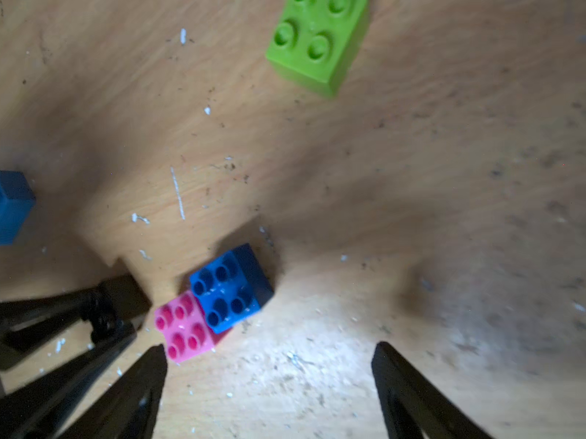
- viewer distance to the pink brick located at (179, 317) (centimeters): 13.8
- viewer distance to the dark blue brick located at (233, 290) (centimeters): 12.2
- viewer distance to the green brick located at (321, 29) (centimeters): 9.7
- shift to point the jaws at the green brick located at (321, 29) (centimeters): right 2.2; up 10.6
- jaw alignment to the dark blue brick located at (233, 290) (centimeters): left 1.5; up 0.3
- L/R of the pink brick located at (179, 317) w.r.t. gripper: left
